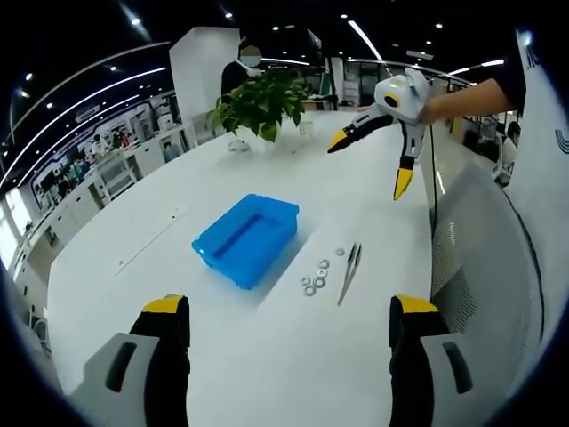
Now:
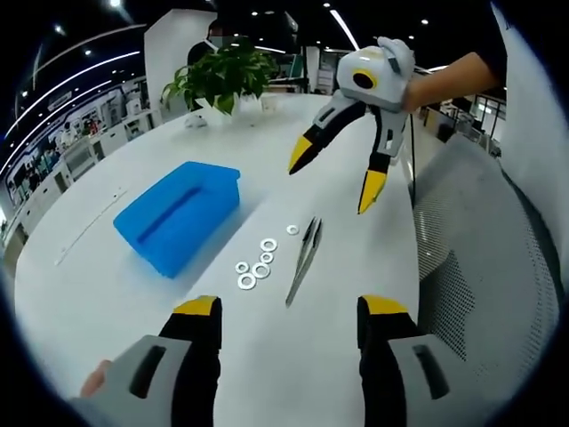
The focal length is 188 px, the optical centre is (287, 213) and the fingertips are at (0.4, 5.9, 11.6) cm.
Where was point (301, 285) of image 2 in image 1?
[347, 292]
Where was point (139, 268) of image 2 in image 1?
[216, 281]
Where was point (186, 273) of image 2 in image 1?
[260, 285]
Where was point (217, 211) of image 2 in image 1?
[281, 237]
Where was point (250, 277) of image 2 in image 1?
[310, 287]
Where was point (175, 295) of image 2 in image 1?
[252, 303]
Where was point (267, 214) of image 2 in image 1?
[320, 239]
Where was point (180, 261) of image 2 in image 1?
[255, 276]
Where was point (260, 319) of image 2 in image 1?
[319, 317]
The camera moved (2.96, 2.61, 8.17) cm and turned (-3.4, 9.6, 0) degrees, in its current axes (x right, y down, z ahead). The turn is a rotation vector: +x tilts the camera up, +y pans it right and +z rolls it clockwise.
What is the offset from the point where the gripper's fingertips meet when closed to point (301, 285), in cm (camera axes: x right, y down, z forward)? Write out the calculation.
Match in image 1: (347, 292)
Lens distortion: too large to triangulate
Depth by eye ≈ 17.9 cm
Right of the camera ≈ 1.4 cm
Down from the camera ≈ 7.3 cm
From the fingertips = (right, down, depth) - fingertips = (1.4, 7.3, 17.9) - (0.4, 5.9, 11.6) = (1.0, 1.4, 6.3) cm
Would the fingertips close on that exact spot? no
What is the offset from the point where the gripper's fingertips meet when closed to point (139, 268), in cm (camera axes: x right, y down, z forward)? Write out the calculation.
Match in image 1: (216, 281)
Lens distortion: too large to triangulate
Depth by eye ≈ 17.9 cm
Right of the camera ≈ -19.3 cm
Down from the camera ≈ 7.1 cm
From the fingertips = (right, down, depth) - fingertips = (-19.3, 7.1, 17.9) - (0.4, 5.9, 11.6) = (-19.7, 1.2, 6.3) cm
Would the fingertips close on that exact spot? no
